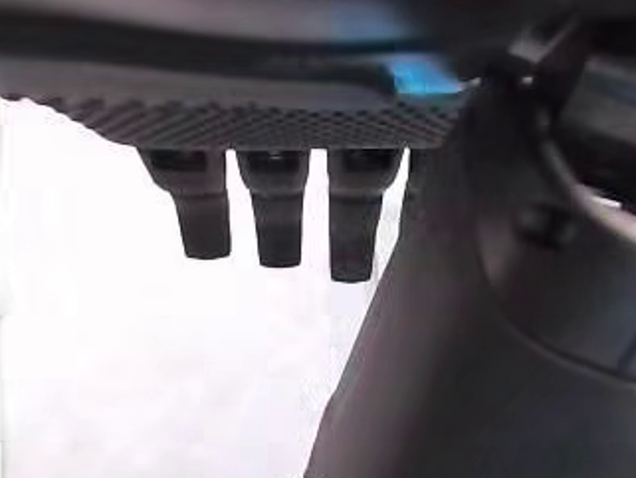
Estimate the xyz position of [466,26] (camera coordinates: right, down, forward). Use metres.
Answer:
(0.012, -0.017, 0.052)

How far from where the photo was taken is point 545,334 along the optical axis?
55 mm

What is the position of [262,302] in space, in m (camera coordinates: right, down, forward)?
(-0.047, 0.056, 0.524)

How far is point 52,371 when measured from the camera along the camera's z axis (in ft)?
1.635

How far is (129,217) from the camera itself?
0.520 m

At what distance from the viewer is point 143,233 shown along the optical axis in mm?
520

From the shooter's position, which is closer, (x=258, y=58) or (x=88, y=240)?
(x=258, y=58)

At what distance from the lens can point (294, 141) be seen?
0.273ft

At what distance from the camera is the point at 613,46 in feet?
0.158

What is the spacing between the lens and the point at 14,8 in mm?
55

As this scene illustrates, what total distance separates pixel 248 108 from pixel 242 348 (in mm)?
463

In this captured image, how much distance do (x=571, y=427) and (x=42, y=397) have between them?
1.700 feet

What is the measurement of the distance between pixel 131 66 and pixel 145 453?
1.646 feet

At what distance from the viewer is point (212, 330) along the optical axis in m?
0.517

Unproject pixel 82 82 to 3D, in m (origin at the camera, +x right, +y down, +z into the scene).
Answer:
(-0.024, -0.016, 0.063)

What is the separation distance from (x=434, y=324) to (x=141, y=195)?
49.2 cm

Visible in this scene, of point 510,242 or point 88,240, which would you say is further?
point 88,240

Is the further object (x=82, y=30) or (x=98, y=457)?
(x=98, y=457)

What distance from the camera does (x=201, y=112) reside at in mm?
73

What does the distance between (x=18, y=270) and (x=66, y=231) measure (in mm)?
50

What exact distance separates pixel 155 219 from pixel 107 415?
0.563ft
